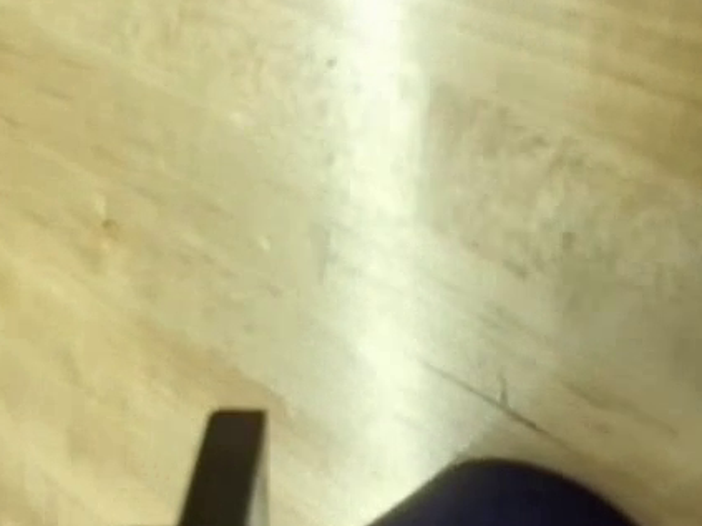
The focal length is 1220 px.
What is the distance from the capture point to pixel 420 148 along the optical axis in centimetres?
19.7

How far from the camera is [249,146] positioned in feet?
0.73

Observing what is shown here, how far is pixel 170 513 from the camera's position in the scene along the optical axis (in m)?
0.29

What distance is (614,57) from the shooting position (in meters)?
0.17

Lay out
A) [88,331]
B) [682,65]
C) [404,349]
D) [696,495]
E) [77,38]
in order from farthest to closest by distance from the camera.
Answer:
[88,331]
[77,38]
[404,349]
[696,495]
[682,65]

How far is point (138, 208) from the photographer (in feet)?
0.83

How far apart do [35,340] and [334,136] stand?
0.420 feet

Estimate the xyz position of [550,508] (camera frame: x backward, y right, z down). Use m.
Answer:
(-0.196, 0.032, 0.040)

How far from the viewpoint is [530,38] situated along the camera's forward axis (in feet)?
0.58

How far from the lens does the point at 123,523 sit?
0.31 metres

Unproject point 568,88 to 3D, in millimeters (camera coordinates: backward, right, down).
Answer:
(-175, 31, -25)

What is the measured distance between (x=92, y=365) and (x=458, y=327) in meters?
0.12

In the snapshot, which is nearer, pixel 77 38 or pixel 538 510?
pixel 538 510

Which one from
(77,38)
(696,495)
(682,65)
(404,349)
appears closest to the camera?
(682,65)

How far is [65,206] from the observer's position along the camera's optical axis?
0.27 m

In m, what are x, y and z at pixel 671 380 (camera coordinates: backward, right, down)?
(-0.182, 0.048, 0.018)

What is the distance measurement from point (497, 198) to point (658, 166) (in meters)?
0.03

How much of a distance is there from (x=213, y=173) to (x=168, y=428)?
7.4cm

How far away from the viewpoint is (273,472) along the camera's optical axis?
25.8 centimetres

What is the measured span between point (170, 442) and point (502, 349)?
0.11 metres

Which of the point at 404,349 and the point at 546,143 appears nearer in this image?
the point at 546,143

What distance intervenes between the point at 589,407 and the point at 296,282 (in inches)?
2.50

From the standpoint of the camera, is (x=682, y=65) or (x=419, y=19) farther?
(x=419, y=19)
